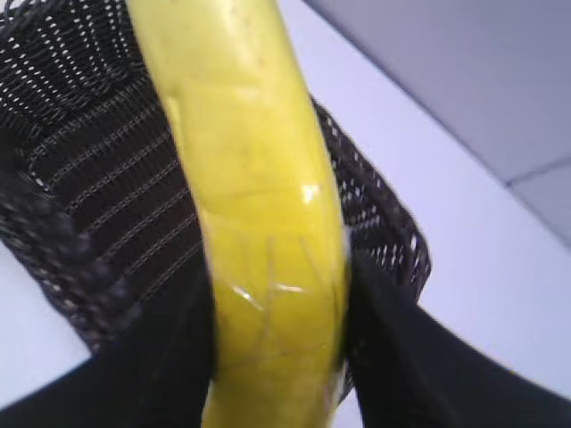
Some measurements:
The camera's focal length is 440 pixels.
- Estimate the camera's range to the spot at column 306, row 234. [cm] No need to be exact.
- 9 cm
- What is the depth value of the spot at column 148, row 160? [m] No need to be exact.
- 0.35 m
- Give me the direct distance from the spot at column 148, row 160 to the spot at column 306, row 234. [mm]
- 292 mm
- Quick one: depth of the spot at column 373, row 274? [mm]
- 102 mm
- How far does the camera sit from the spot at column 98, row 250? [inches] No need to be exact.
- 13 in
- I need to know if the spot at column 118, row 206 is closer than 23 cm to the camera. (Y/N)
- N
